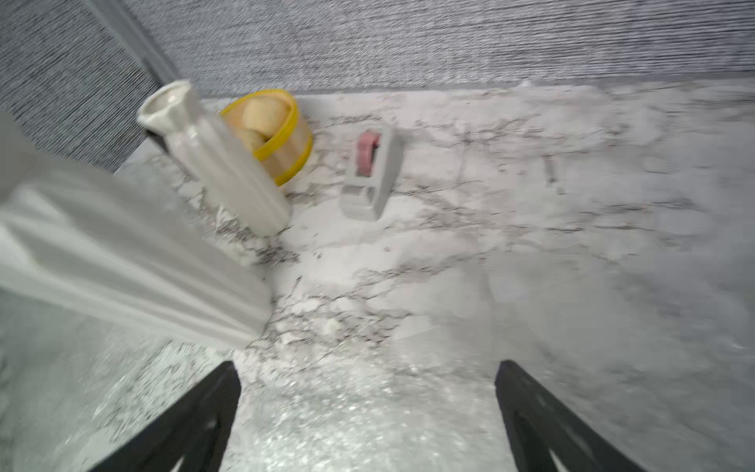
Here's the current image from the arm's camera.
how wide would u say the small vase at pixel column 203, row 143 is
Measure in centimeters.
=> 5.4 cm
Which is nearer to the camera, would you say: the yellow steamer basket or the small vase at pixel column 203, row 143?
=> the small vase
